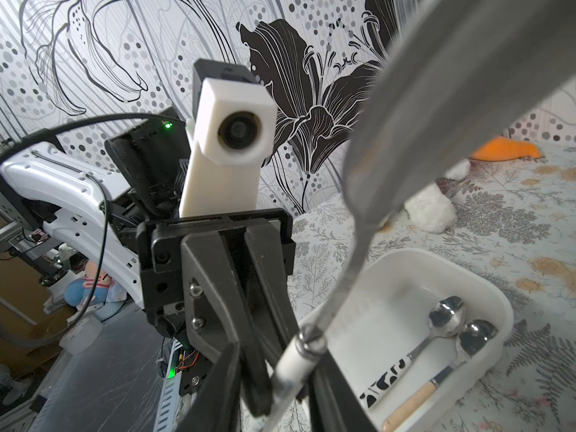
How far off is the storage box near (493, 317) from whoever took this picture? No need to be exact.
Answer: About 286 millimeters
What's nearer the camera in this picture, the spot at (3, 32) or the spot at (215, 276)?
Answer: The spot at (215, 276)
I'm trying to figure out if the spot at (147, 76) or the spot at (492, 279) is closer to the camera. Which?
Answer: The spot at (492, 279)
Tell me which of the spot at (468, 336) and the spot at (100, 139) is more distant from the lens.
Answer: The spot at (100, 139)
